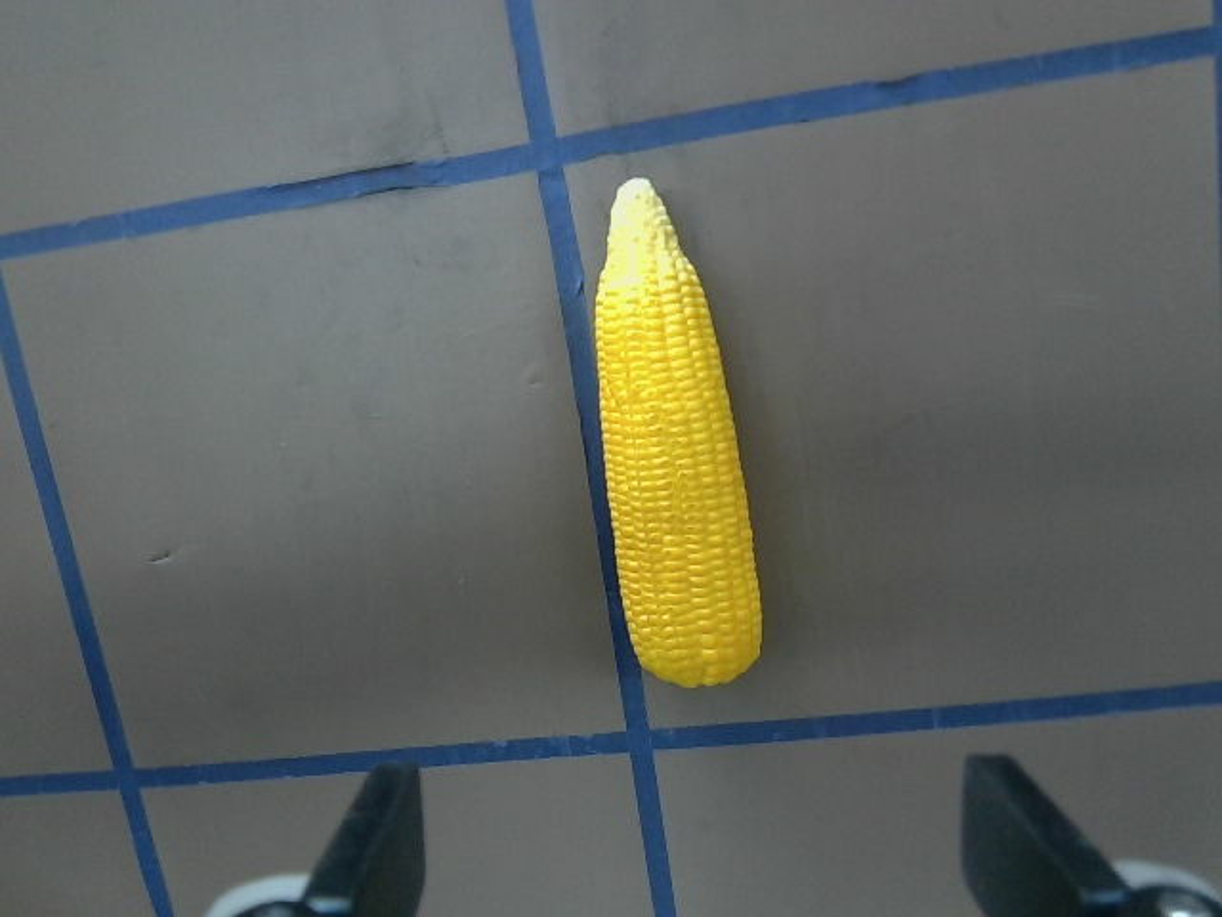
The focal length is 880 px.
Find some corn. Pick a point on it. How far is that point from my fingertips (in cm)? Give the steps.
Where the fingertips would meet: at (684, 779), depth ≈ 16.0 cm
Corn: at (684, 558), depth ≈ 30.9 cm
Forward = object depth - fingertip depth = 30.9 - 16.0 = 14.9 cm
Right of the fingertips ≈ 1.1 cm
Down from the fingertips ≈ -2.3 cm
Straight-line distance = √(forward² + right² + down²) = √(14.9² + 1.1² + (-2.3)²) = 15.1 cm
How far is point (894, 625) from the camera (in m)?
0.353
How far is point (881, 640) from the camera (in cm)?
35.5
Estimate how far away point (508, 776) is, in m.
0.384
